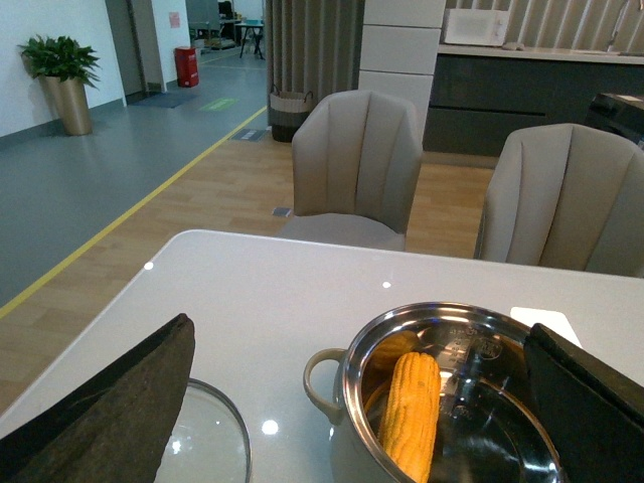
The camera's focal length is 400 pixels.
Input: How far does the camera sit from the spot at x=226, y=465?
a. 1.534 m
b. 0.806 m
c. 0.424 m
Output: c
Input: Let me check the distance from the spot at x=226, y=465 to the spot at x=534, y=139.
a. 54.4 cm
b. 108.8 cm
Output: b
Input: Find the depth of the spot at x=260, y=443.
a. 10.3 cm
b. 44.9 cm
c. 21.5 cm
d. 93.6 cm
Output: b
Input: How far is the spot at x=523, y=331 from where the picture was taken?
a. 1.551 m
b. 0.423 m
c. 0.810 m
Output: b
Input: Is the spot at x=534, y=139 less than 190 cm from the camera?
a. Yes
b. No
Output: a
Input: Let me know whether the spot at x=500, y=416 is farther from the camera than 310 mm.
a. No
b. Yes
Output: b
